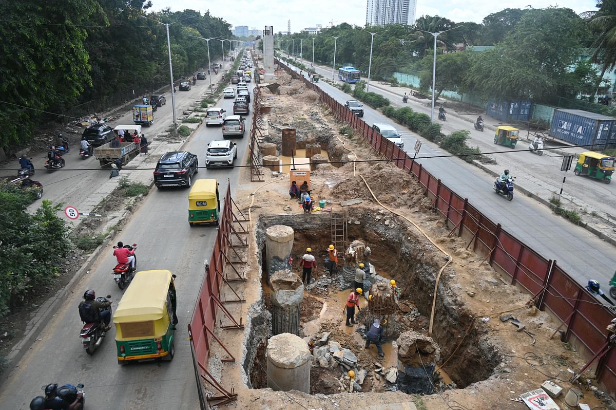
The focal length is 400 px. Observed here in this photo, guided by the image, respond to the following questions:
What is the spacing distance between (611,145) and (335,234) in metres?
26.1

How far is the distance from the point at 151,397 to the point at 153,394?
0.28 feet

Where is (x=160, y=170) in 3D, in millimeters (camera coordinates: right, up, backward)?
(-7577, 1779, -20328)

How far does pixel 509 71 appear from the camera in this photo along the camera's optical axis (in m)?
40.0

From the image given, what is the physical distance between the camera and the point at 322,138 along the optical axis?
33094 millimetres

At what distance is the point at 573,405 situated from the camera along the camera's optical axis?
26.6 feet

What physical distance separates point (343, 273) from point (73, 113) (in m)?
33.3

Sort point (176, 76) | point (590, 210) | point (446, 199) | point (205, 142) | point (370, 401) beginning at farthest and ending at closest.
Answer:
point (176, 76), point (205, 142), point (590, 210), point (446, 199), point (370, 401)

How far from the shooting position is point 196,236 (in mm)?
15953

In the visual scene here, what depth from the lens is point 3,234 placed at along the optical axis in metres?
10.1

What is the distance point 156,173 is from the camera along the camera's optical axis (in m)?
20.3

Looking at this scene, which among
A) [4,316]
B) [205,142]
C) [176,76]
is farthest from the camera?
[176,76]

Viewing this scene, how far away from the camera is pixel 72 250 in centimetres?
1338

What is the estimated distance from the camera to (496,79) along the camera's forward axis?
40.9 metres

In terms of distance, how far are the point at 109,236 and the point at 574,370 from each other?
51.3ft

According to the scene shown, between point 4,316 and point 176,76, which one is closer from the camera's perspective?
point 4,316

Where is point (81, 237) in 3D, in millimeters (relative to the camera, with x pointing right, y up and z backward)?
(-8722, -1238, -15273)

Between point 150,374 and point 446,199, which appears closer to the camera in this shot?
point 150,374

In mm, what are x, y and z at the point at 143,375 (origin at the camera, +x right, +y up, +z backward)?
(-3757, -3898, -9070)

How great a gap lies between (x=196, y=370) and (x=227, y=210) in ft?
31.3

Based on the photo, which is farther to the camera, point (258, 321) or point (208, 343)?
point (258, 321)

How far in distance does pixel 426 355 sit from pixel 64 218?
15697 millimetres

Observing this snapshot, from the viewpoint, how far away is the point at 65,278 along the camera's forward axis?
12695 mm
